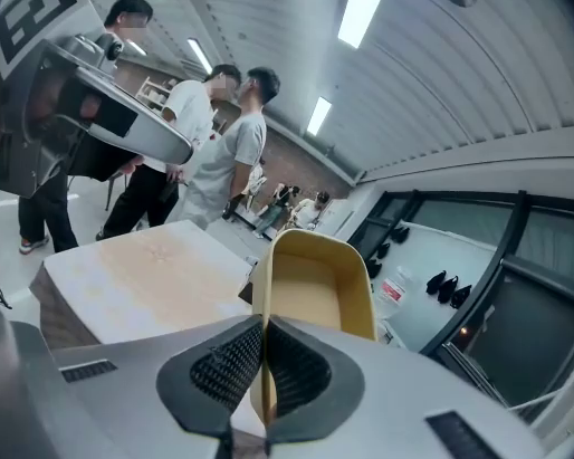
The distance from the camera to point (x=371, y=161) is four hundred two centimetres.
The wall at pixel (x=298, y=150) lies at roughly five hundred twenty-nine centimetres from the camera.
Checking point (x=391, y=169) against point (x=321, y=177), the farther from the camera turns out to be point (x=321, y=177).
Relative to the camera, point (x=277, y=174) sits at a depth of five hundred forty-five centimetres.
Checking point (x=357, y=123) against point (x=332, y=189), the farther from the camera turns out to be point (x=332, y=189).
